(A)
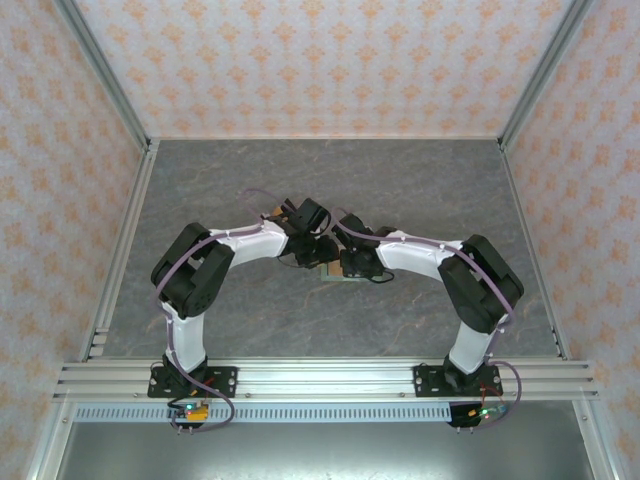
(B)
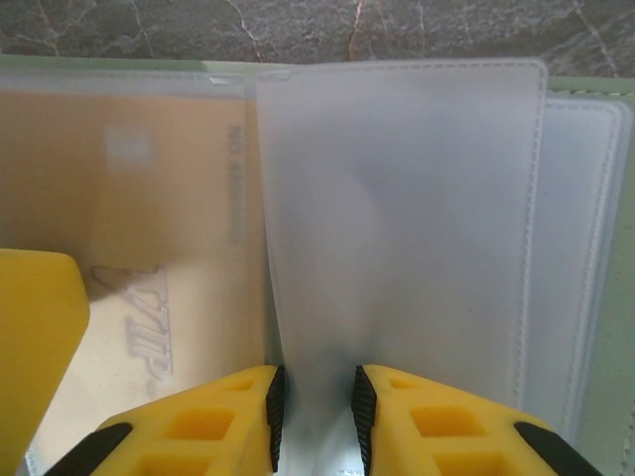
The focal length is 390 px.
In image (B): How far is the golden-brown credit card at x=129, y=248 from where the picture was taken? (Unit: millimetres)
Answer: Around 90 mm.
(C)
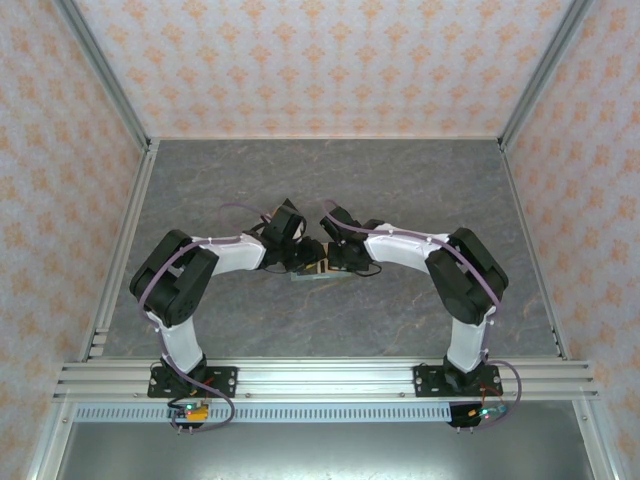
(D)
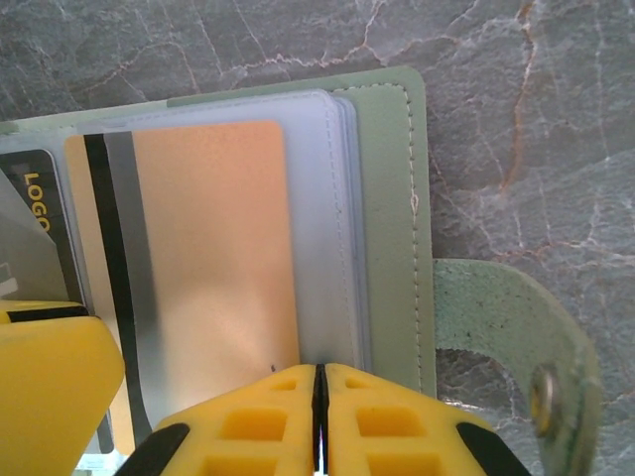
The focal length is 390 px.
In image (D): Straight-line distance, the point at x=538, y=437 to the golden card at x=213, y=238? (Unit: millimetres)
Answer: Around 88 mm.
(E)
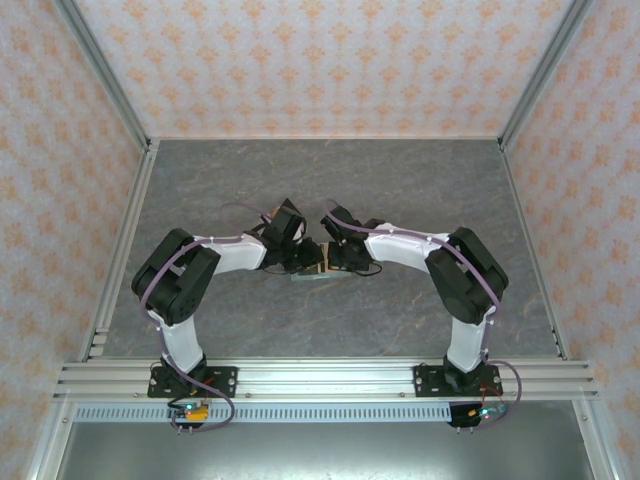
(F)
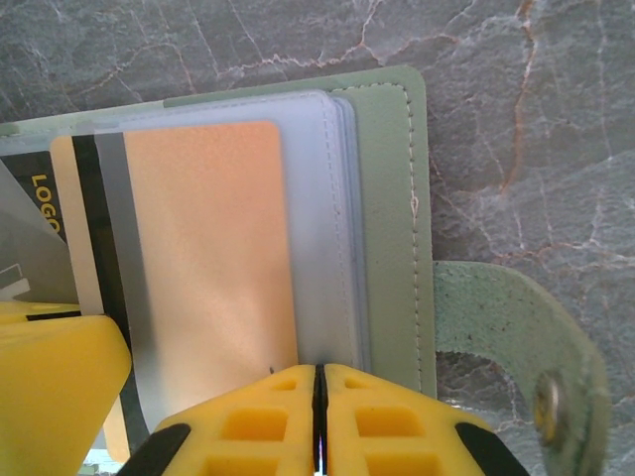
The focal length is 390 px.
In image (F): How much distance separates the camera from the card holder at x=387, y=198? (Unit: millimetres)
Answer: Around 82 mm.
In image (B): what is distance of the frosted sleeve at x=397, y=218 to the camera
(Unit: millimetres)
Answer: Around 83 mm.
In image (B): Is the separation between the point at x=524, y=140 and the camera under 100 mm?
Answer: Yes.
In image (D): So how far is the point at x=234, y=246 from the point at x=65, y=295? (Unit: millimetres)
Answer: Around 52 mm.
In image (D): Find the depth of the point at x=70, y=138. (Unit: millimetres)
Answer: Around 89 mm.
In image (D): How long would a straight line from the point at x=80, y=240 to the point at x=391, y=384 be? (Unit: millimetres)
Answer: Around 82 mm.
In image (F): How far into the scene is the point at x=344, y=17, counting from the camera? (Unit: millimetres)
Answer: Around 82 mm.
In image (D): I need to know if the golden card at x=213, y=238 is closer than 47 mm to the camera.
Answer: No.
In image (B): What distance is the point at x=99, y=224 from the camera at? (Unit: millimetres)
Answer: Around 90 mm.
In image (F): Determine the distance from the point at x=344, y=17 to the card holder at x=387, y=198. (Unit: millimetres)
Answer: Around 40 mm.
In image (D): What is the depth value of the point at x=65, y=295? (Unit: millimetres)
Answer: Around 102 mm.
